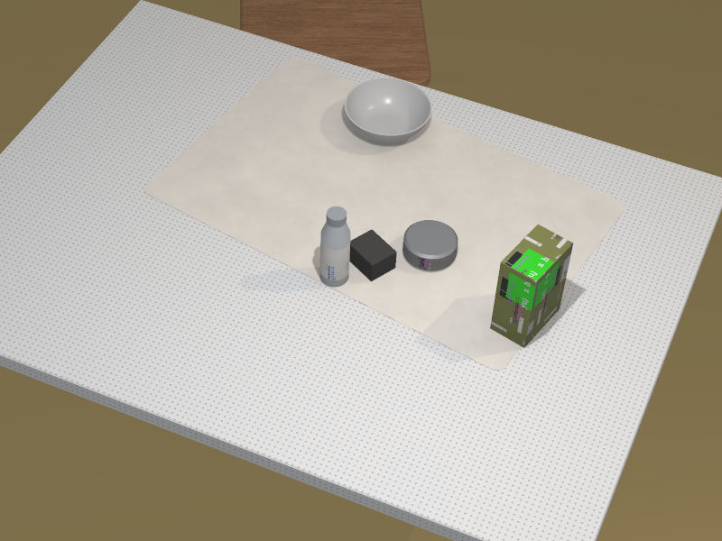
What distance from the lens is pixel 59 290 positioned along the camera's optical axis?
221.7 cm

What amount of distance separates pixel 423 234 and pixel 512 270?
0.760 ft

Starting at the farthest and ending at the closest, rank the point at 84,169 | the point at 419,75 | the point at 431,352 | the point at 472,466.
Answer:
1. the point at 419,75
2. the point at 84,169
3. the point at 431,352
4. the point at 472,466

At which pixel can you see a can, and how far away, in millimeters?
(430, 245), 2263 millimeters

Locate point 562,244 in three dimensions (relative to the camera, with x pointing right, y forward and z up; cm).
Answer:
(29.2, 212.0, 3.7)

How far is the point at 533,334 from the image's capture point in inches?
85.93

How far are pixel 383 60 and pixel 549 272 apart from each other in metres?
1.407

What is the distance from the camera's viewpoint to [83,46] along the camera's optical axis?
4.116 meters

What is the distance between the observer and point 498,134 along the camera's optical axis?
8.203 ft

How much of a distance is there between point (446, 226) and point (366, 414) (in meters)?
0.368

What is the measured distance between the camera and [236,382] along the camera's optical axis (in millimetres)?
2110

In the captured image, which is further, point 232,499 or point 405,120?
point 232,499

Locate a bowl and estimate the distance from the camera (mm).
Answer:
(388, 109), 2524 mm

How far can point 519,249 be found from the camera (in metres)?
2.110

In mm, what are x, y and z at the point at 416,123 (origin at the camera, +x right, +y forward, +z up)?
(94, 2493, 251)

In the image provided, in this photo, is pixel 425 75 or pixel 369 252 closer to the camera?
pixel 369 252

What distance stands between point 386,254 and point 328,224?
128mm

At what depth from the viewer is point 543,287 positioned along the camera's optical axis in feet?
6.916

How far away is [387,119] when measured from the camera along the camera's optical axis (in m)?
2.509
